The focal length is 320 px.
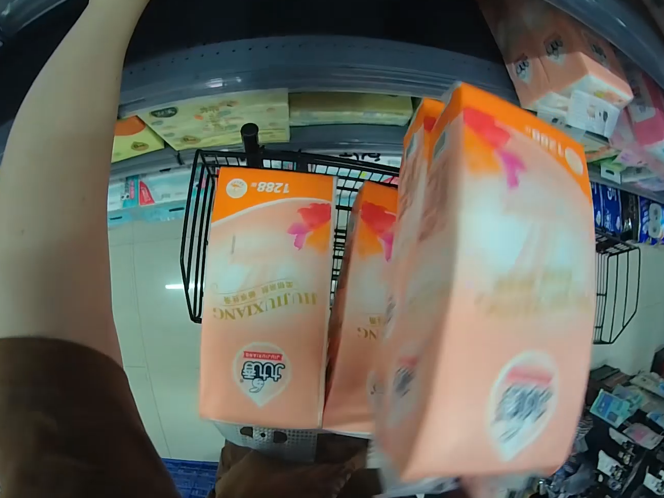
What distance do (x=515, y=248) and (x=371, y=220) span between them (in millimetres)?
220

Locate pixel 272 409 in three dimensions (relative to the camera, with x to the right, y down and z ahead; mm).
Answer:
(-69, 187, 330)

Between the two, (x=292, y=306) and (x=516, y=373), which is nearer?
(x=516, y=373)

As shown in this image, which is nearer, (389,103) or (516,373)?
(516,373)

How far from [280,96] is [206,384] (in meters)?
0.483

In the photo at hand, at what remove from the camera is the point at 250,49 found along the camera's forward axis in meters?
0.400

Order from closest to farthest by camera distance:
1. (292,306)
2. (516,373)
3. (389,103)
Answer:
(516,373) < (292,306) < (389,103)

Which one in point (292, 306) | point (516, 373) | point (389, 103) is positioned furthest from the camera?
point (389, 103)

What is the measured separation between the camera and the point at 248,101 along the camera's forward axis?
20.42 inches

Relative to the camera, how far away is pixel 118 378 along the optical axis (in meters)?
0.118

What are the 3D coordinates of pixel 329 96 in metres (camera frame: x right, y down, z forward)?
(-0.003, -0.353, 0.666)

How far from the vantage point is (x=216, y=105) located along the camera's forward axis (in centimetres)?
50.8

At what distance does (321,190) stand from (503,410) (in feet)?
1.054

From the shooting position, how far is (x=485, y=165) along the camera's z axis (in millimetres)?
212

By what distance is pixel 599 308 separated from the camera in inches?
22.77

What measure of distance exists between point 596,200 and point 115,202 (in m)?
2.376

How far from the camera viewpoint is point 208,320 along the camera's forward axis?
0.339 meters

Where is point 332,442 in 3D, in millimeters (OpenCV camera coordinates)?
(3, 270, 383)

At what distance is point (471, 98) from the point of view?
232 mm

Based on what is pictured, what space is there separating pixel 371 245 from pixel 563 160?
247 mm

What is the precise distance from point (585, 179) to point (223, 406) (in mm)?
469

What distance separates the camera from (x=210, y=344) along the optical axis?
33.4 centimetres
